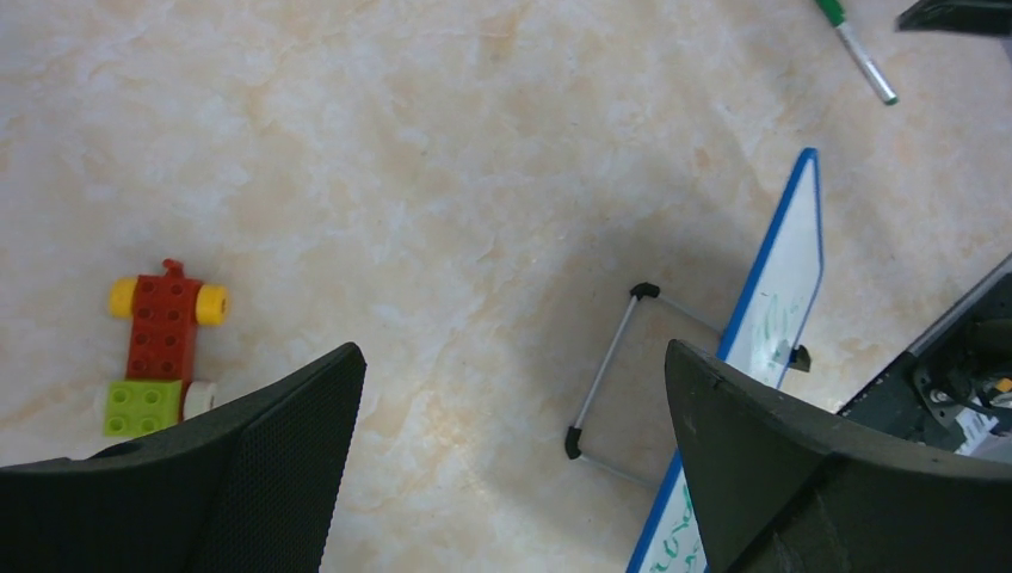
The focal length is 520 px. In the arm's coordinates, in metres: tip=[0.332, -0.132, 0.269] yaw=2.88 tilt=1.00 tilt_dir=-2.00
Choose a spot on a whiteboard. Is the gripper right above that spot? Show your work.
Whiteboard: at (746, 334)
Spot straight below the gripper: (432, 347)
Offset right in the picture ≈ 0.160 m
Offset up in the picture ≈ 0.009 m
Picture right, in the arm's axes = (cos(yaw), sin(yaw)) = (cos(2.88), sin(2.88)) = (-0.966, 0.259)
Picture up, in the arm's axes = (-sin(yaw), cos(yaw)) = (-0.259, -0.966)
Move = offset right × picture right + offset up × picture up = 0.160 × (-0.966, 0.259) + 0.009 × (-0.259, -0.966) = (-0.157, 0.033) m
Goal = tip + move = (0.332, -0.132) + (-0.157, 0.033) = (0.175, -0.099) m
Distance to move = √((-0.157)² + 0.033²) = 0.160 m
Lined up (within 0.02 m)? 0.160 ≥ 0.02, so no
